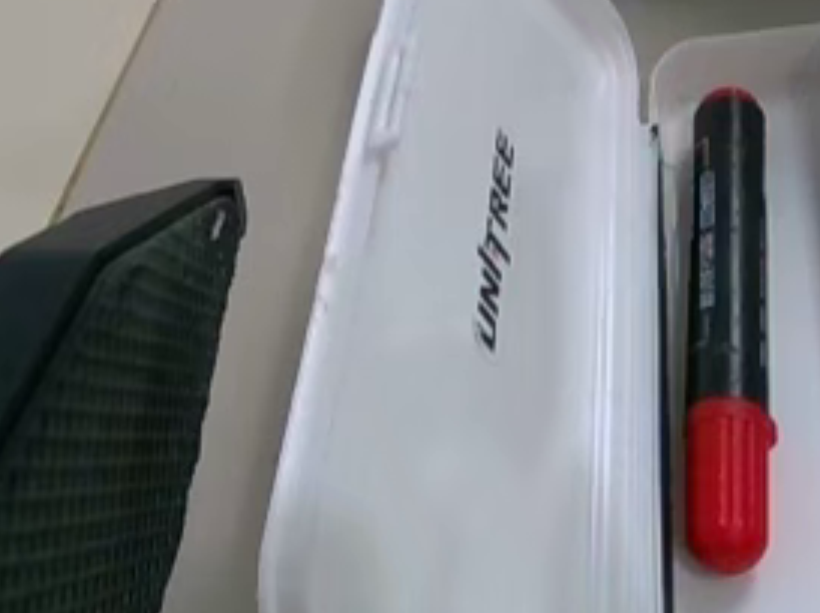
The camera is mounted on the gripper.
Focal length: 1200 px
the red marker at (731, 431) physical width: 1.6 cm
the red marker at (731, 431) distance from the lid at (458, 551): 7.3 cm
greater camera distance (the red marker at (731, 431), the lid at (458, 551)): the red marker
